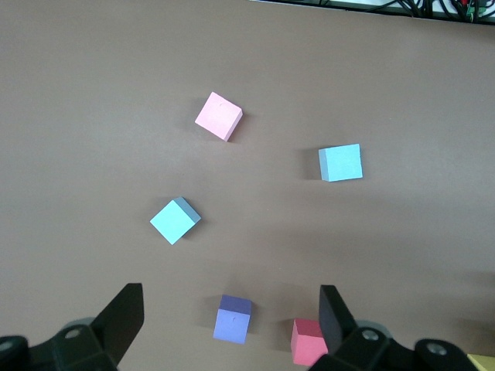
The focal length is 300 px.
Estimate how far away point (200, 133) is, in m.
0.590
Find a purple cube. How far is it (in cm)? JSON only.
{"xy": [233, 319], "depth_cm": 55.8}
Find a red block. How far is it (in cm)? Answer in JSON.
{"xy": [309, 342], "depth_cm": 55.5}
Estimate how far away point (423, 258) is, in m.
0.596
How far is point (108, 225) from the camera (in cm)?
61.1
